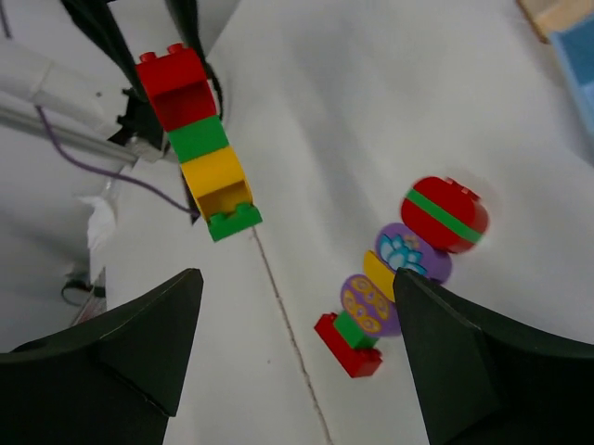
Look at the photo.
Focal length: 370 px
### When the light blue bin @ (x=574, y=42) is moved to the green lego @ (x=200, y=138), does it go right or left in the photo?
left

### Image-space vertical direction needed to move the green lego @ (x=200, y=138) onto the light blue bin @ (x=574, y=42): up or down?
up

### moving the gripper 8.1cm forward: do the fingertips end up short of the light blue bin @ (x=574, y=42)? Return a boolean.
true

